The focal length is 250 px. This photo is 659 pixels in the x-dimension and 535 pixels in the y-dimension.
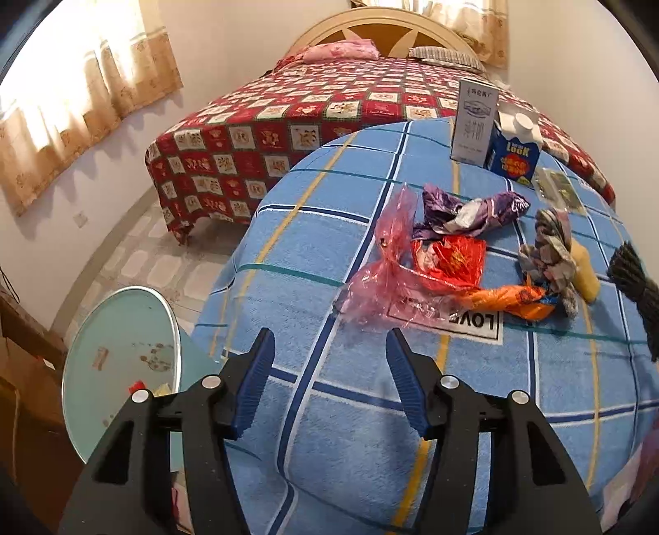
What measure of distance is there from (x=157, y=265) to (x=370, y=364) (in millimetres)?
1304

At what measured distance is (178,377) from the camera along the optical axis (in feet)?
0.528

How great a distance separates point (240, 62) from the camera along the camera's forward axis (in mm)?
1879

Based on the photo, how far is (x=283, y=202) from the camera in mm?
260

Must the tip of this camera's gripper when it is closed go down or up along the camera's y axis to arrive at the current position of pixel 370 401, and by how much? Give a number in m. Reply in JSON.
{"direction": "down", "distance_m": 0.041}

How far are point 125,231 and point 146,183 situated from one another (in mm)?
388

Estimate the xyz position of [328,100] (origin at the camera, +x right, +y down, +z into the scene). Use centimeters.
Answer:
(-0.4, -46.1, 57.5)

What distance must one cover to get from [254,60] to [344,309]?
113.49 inches

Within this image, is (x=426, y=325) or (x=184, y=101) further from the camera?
(x=184, y=101)

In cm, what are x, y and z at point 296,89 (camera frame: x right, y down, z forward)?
(-12.0, -65.2, 74.2)

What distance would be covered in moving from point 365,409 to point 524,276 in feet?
0.549

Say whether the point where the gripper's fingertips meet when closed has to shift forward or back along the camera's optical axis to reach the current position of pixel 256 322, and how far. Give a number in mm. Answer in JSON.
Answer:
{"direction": "forward", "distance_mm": 43}

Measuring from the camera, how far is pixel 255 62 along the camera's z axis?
6.185 ft

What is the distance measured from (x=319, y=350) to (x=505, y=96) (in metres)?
1.336

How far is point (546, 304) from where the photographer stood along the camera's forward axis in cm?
14.1

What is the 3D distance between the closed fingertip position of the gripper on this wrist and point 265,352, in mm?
38

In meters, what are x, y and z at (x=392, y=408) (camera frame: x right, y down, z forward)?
(0.036, 0.080, 0.128)

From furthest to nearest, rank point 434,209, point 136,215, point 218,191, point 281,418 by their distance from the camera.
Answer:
point 136,215, point 218,191, point 434,209, point 281,418

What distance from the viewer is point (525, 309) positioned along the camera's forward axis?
0.150 meters

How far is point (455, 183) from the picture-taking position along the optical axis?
26.7 cm

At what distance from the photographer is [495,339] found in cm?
15.3

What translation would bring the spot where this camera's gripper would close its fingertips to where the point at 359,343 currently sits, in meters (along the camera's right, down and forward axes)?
(0.019, 0.012, 0.028)

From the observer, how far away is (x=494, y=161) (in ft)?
0.909

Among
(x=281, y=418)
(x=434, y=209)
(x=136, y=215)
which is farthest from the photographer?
(x=136, y=215)

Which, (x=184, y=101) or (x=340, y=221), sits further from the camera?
(x=184, y=101)

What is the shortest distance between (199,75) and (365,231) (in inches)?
95.02
